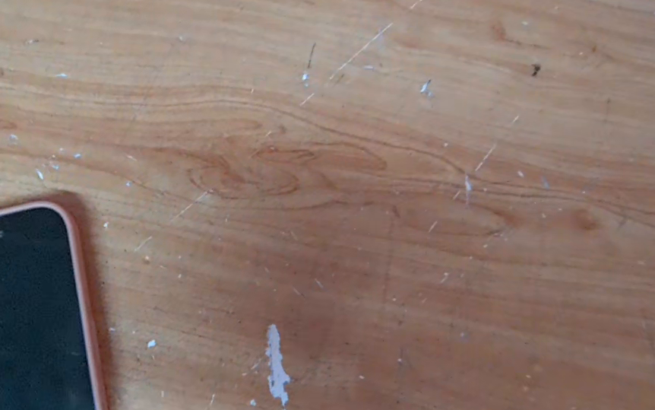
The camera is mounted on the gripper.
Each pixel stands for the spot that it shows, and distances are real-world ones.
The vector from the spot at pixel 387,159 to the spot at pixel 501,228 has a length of 0.052 metres.
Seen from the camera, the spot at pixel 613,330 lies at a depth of 0.229 metres.
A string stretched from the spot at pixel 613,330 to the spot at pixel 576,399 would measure 0.030 metres.
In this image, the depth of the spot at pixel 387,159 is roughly 0.230 metres.
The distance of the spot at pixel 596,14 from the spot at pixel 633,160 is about 0.063 metres.
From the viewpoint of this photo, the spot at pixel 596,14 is 0.266 metres away.
